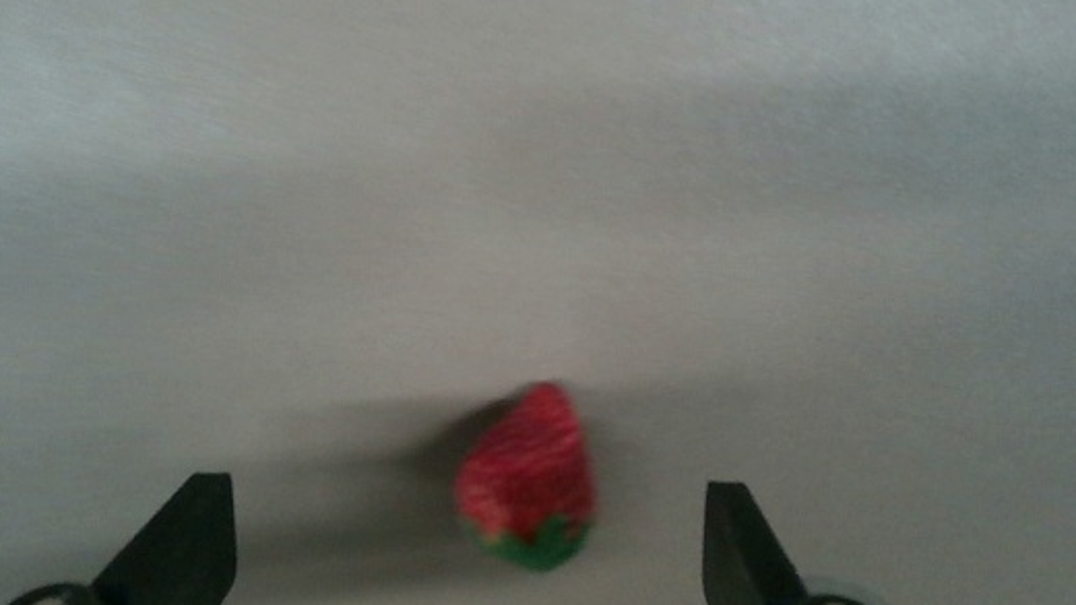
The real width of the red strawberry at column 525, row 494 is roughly 3 centimeters.
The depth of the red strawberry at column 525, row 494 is 17 centimeters.
